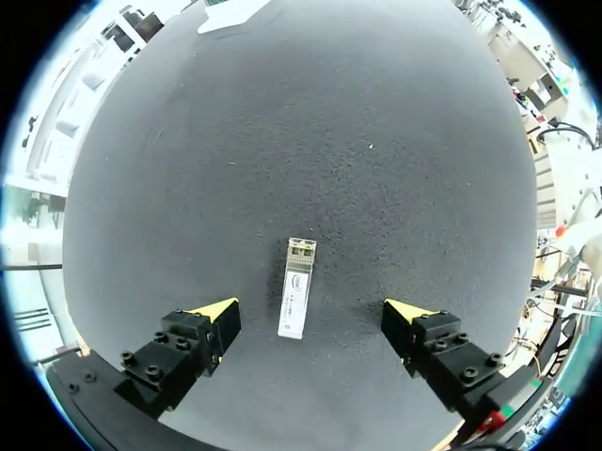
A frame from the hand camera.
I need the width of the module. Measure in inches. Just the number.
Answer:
0.5
